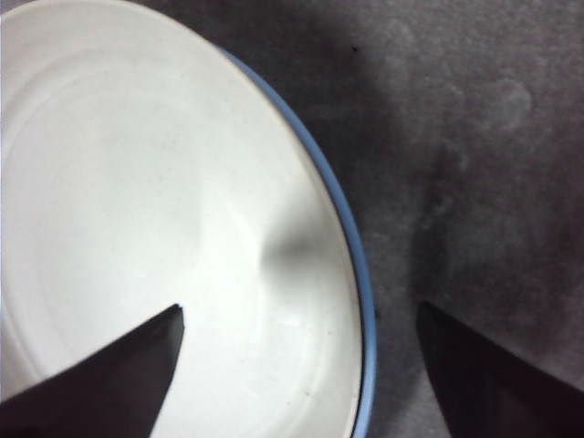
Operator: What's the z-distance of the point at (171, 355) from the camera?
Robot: 113 millimeters
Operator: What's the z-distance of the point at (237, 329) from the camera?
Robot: 157 millimeters
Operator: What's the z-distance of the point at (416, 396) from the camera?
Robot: 133 millimeters
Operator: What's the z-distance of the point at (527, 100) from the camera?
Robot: 112 millimeters
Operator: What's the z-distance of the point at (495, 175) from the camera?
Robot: 117 millimeters
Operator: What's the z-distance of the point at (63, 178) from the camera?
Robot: 182 millimeters
